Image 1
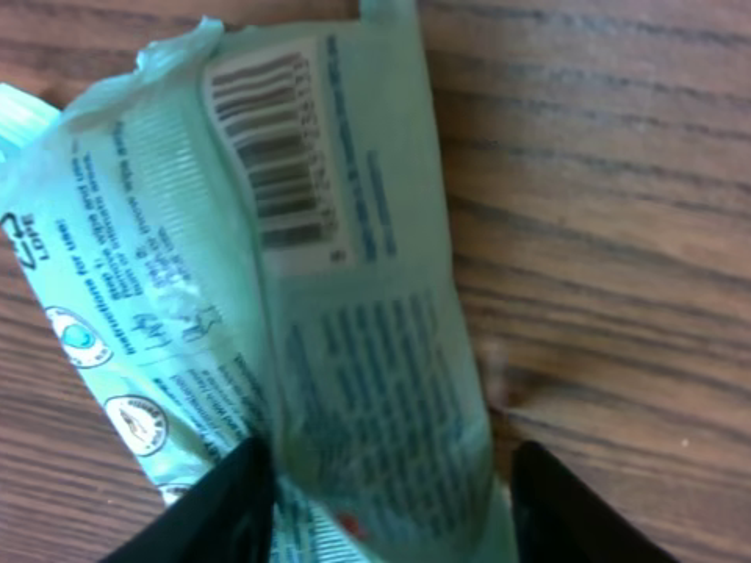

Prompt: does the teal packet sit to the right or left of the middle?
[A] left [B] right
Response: [A]

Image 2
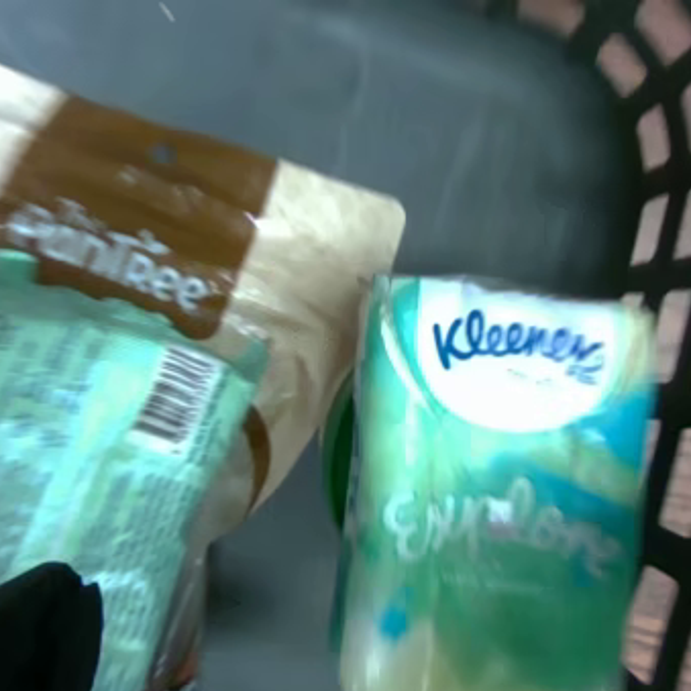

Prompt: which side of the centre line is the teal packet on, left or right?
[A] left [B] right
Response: [A]

